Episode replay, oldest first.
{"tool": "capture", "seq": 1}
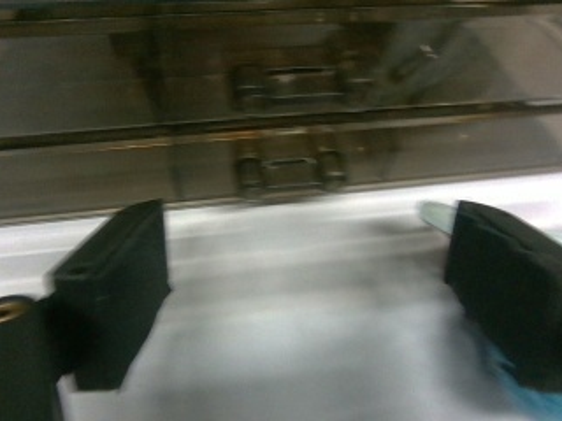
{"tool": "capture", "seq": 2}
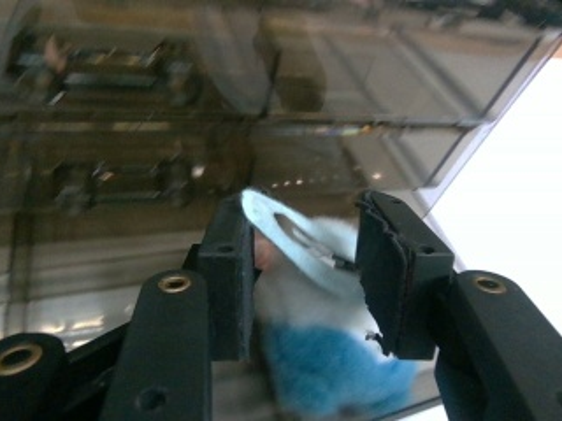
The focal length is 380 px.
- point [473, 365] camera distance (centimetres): 6.2
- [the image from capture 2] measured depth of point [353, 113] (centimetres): 10.9
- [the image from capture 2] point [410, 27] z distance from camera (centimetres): 9.2
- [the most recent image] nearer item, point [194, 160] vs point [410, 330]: point [410, 330]
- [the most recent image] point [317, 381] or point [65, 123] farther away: point [317, 381]
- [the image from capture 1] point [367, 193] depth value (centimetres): 14.0
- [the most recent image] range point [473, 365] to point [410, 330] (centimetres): 1.8
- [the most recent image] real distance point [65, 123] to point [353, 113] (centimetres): 7.4
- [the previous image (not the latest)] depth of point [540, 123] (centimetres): 12.6
